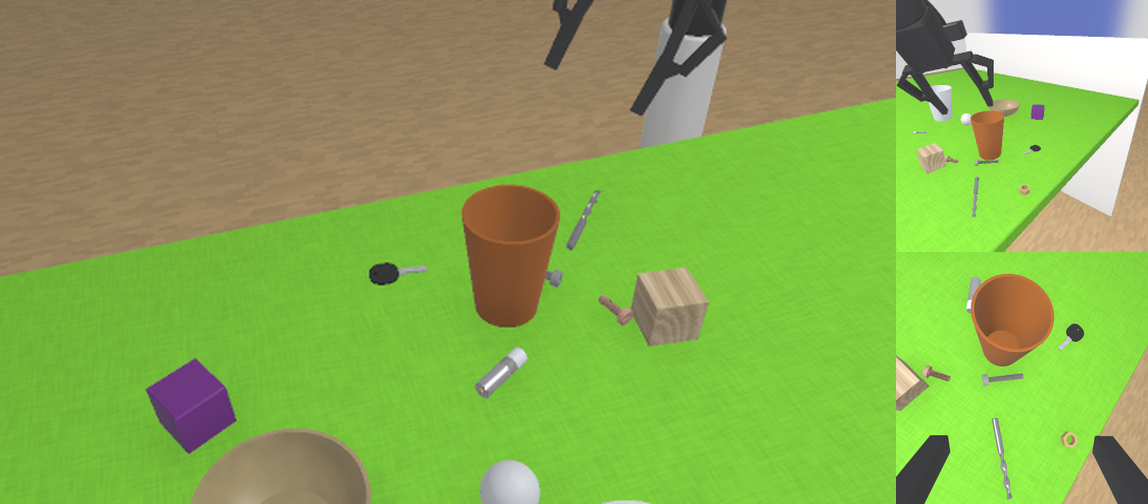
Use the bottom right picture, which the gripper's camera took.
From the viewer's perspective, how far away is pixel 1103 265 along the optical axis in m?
0.349

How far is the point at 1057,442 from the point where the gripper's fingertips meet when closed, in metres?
0.188

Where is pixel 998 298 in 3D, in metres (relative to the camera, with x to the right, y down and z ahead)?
(-0.026, -0.086, 0.215)

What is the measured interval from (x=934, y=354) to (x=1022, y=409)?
0.139m

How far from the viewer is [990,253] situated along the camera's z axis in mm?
306

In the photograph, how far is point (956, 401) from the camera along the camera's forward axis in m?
0.256

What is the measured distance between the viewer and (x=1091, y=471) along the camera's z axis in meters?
1.017

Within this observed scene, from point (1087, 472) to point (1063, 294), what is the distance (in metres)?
0.965

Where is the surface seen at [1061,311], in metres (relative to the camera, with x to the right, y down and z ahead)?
(0.062, -0.106, 0.314)

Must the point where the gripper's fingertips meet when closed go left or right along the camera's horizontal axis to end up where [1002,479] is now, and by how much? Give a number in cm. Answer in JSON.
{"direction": "left", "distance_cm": 2.5}

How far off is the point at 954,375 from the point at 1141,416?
119.3 cm

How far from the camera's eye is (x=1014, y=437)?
263 millimetres

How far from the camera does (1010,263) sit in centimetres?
31.0

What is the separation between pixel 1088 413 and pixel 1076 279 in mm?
220

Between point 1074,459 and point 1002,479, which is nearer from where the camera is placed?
point 1002,479

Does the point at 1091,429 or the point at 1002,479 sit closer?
the point at 1002,479

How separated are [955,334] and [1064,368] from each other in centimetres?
16.4

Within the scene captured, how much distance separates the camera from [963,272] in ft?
0.954

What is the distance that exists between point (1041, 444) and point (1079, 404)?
8.1 centimetres

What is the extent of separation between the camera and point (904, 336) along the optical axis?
25.7cm

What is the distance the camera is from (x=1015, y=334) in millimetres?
280

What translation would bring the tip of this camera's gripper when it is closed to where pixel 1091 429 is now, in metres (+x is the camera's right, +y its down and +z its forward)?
(0.101, 0.040, 0.187)

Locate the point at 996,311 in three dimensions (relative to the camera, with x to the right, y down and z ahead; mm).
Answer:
(-31, -80, 235)
